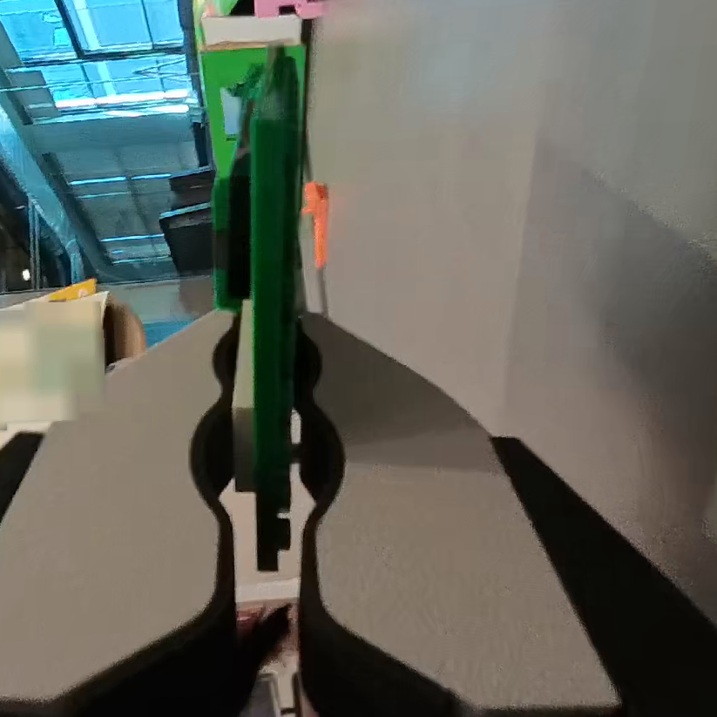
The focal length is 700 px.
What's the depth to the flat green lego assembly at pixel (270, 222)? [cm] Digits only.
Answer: 7.8
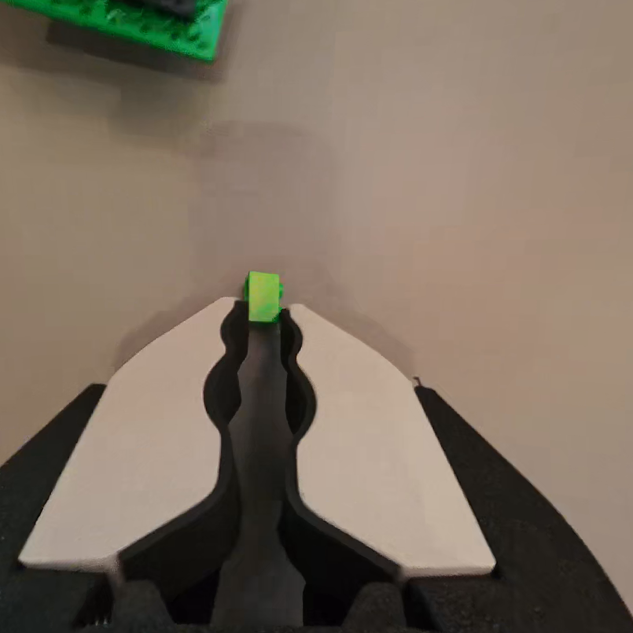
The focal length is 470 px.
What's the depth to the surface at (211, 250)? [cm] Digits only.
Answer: 15.6
